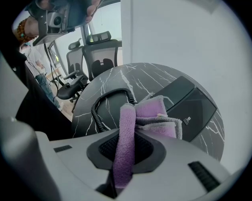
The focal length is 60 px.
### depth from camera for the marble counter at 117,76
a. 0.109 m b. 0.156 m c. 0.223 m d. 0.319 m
d. 0.319 m

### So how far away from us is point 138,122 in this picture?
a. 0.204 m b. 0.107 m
b. 0.107 m

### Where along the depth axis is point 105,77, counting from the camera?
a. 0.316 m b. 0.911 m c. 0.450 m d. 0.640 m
a. 0.316 m

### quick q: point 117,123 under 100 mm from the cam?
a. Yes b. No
b. No

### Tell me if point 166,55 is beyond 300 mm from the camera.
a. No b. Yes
b. Yes

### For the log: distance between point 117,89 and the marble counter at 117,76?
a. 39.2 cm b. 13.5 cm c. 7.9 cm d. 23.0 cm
b. 13.5 cm

